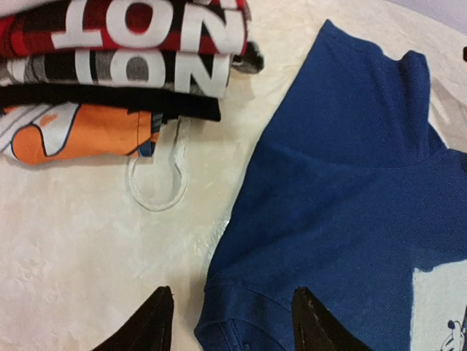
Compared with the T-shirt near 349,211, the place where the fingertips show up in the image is lower.
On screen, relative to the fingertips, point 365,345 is lower.
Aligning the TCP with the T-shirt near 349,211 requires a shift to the right.
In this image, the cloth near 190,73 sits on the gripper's left.
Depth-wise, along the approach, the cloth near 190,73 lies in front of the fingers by 0.084 meters.
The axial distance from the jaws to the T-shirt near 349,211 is 0.088 meters.
